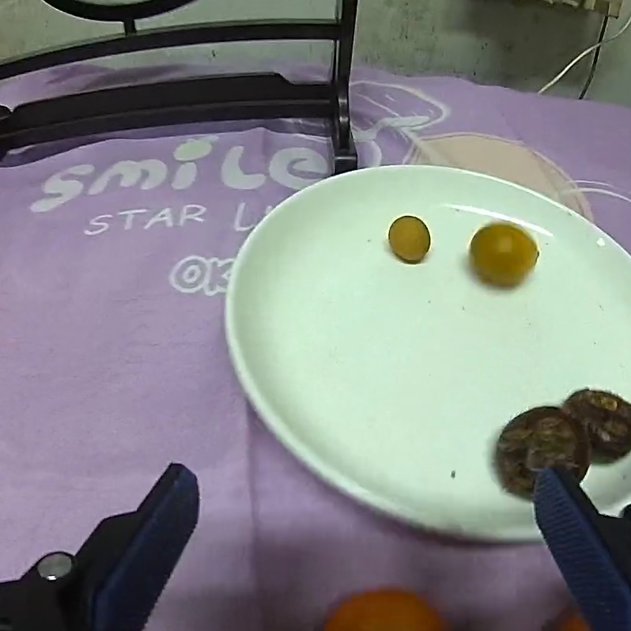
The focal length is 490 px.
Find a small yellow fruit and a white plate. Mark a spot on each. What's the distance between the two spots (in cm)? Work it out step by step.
Small yellow fruit: at (408, 239), depth ≈ 28.5 cm
White plate: at (285, 341), depth ≈ 23.9 cm
Difference across the image ≈ 8.9 cm
Depth difference = 28.5 - 23.9 = 4.6 cm
Straight-line distance = √(difference across the image² + depth difference²) = √(8.9² + 4.6²) = 10.0 cm
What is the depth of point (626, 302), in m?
0.279
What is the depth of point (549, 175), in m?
0.370
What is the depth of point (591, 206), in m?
0.353
